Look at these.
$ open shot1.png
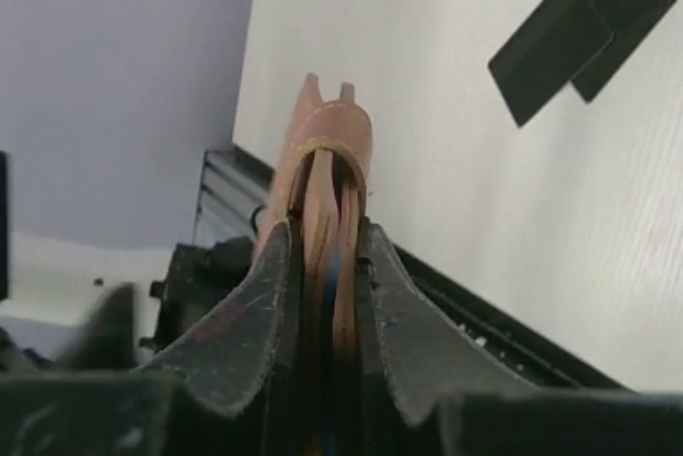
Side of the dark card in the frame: right.
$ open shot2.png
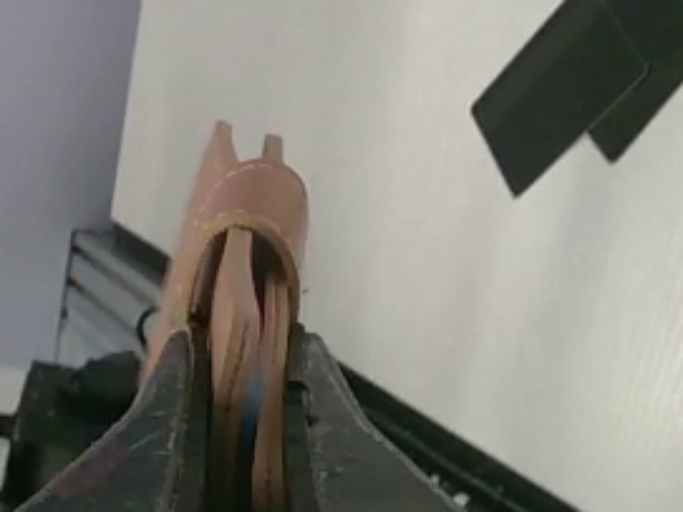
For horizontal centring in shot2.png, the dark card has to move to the left.
